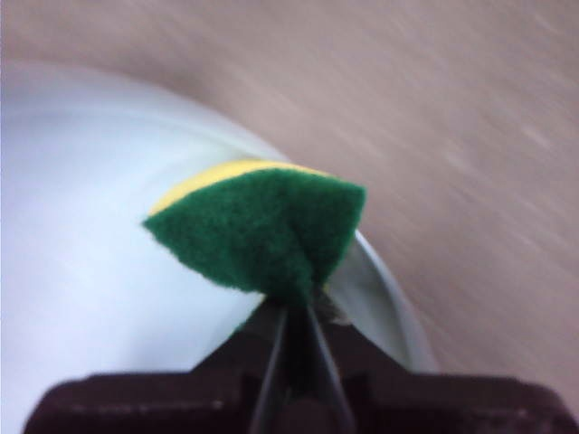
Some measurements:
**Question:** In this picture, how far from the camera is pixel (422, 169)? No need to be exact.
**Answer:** Roughly 343 mm from the viewpoint.

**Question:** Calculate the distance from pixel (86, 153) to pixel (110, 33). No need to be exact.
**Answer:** 125 mm or so.

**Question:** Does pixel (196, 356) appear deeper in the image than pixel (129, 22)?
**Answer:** no

